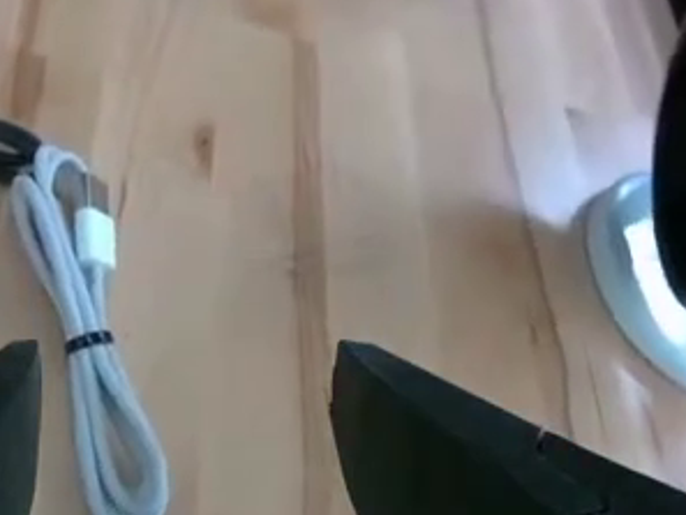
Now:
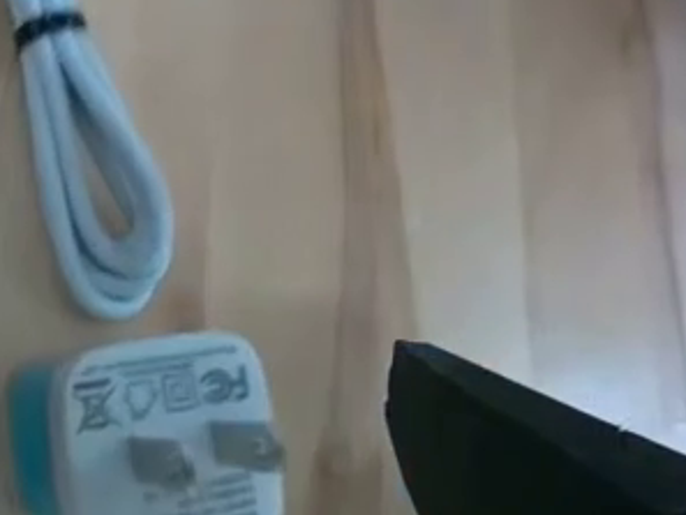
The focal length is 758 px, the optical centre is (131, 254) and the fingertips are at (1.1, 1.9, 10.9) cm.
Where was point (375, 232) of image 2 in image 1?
[327, 485]
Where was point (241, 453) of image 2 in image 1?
out of view
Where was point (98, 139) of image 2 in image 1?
[119, 418]
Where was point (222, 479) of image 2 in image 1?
out of view
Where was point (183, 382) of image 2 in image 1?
out of view
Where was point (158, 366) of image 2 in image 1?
out of view
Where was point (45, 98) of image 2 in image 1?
[83, 390]
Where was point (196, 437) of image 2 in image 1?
out of view
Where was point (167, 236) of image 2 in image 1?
[163, 487]
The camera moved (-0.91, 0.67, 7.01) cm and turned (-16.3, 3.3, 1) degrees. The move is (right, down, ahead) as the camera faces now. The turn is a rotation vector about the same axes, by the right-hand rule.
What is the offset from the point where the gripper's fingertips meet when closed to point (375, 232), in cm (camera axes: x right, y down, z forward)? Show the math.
Same point in image 1: (327, 485)
Lens distortion: small
Without the rotation = (327, 485) rotated by (16.3, -3.3, -1) degrees = (275, 258)
Shift in x = 275 - 375 = -100 px
Pixels from centre = 275 - 131 = 144 px
Depth = (focal length · move right - pixels from centre · move ahead) / shift = (758 · (-0.91) - 144 · 7.01) / (-100) = (-689.78 - 1009.44) / (-100) = -1699.22 / (-100) = 17.0 cm
Right of the camera = (x - centre x) · depth / focal length = (375 - 131) · 17.0 / 758 = 5.5 cm
Down from the camera = (y - centre y) · depth / focal length = (232 - 254) · 17.0 / 758 = -0.5 cm
From the fingertips = (right, down, depth) - fingertips = (5.5, -0.5, 17.0) - (1.1, 1.9, 10.9) = (4.4, -2.4, 6.1) cm
Is that point where the fingertips would close? no
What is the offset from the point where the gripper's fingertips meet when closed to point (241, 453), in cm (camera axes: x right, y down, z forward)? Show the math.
Same point in image 1: out of view, so can't triangulate
Depth ≈ 11.2 cm
Right of the camera = (x - centre x) · depth / focal length = (241 - 131) · 11.2 / 758 = 1.6 cm
Down from the camera = (y - centre y) · depth / focal length = (453 - 254) · 11.2 / 758 = 2.9 cm
From the fingertips = (right, down, depth) - fingertips = (1.6, 2.9, 11.2) - (1.1, 1.9, 10.9) = (0.5, 1.0, 0.3) cm
Is that point where the fingertips would close? maybe
